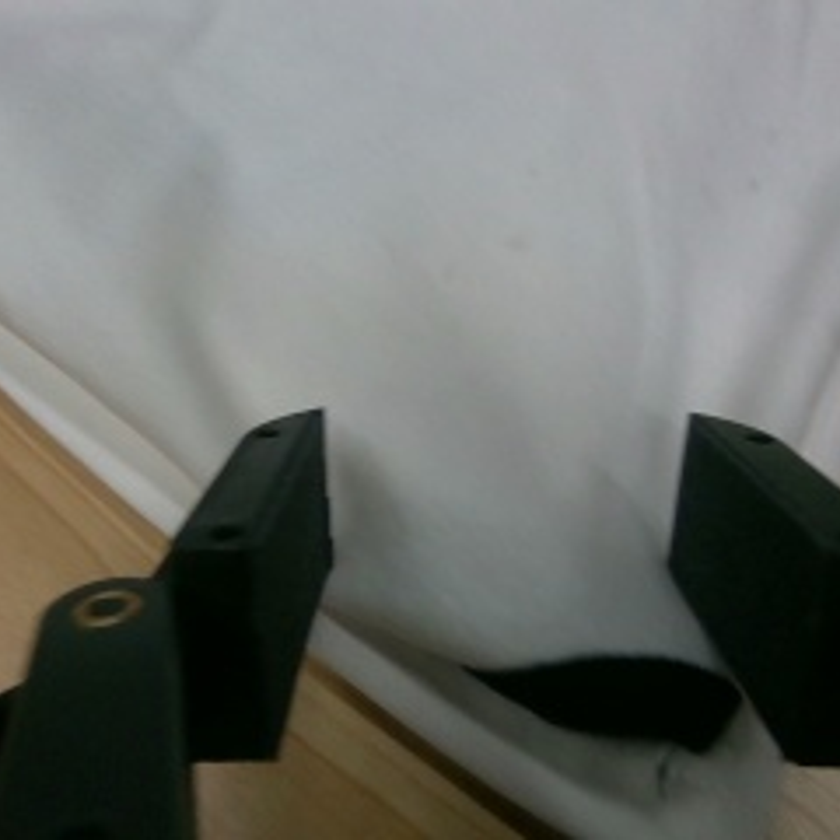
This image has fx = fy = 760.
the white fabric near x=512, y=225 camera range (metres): 0.13
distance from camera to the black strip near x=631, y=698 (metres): 0.09
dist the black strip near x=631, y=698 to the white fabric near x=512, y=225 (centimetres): 8
